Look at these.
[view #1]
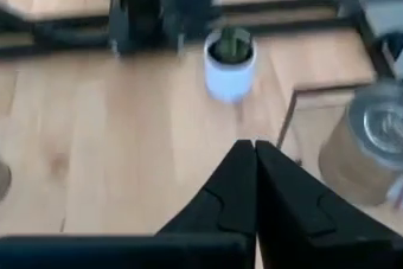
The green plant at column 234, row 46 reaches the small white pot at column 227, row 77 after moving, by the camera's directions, 0.8 cm left, 4.4 cm down and 0.2 cm forward.
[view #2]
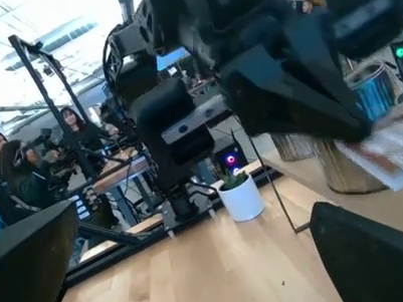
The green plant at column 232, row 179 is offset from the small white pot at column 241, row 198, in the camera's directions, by 1.3 cm left, 3.8 cm up and 2.6 cm forward.
